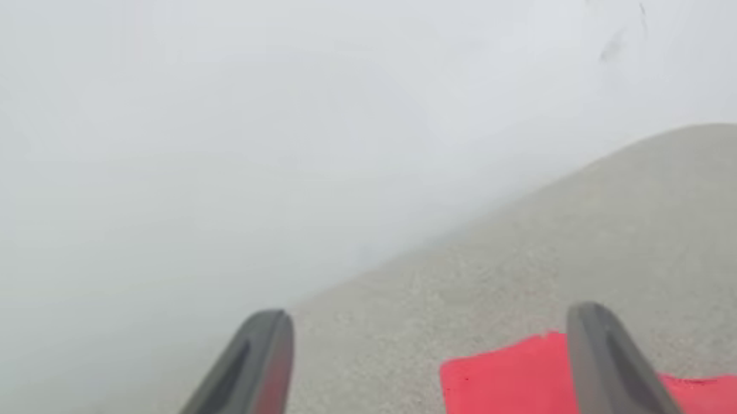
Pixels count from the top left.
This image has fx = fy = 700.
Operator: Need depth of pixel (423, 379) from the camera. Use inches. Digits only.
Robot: 12.8
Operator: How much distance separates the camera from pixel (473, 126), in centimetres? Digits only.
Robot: 64.0
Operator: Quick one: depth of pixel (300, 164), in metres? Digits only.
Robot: 0.566
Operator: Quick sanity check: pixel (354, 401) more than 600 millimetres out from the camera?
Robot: No
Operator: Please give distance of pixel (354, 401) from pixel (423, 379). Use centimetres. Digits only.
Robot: 3.4
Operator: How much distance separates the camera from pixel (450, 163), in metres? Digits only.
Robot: 0.639
